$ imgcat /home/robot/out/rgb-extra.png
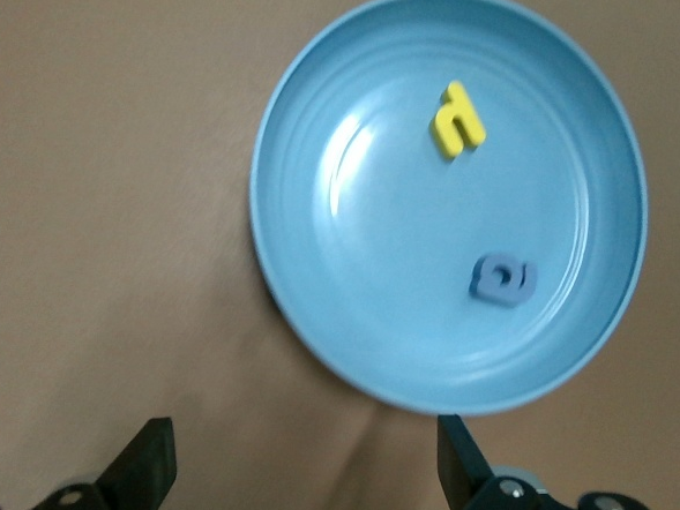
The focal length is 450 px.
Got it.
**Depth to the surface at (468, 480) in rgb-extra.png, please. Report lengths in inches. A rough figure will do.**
Approximately 4 in

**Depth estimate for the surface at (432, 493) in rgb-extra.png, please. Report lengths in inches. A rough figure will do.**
Approximately 9 in

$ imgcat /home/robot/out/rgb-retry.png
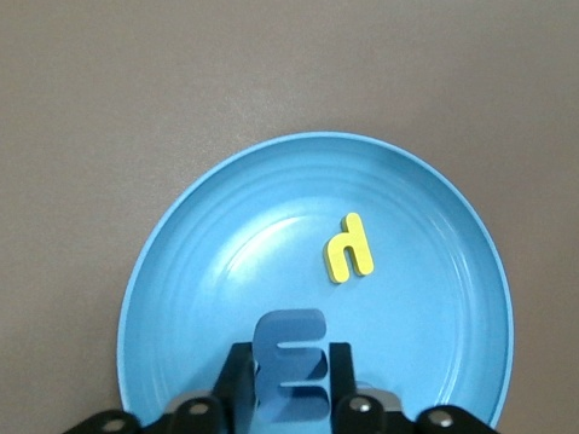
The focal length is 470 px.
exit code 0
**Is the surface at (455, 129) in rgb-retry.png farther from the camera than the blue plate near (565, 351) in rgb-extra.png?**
Yep

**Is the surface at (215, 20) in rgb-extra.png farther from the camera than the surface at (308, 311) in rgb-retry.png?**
Yep

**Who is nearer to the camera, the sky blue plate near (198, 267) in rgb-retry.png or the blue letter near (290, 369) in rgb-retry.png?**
The blue letter

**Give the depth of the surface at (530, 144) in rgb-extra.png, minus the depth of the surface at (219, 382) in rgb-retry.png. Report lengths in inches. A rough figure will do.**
4 in

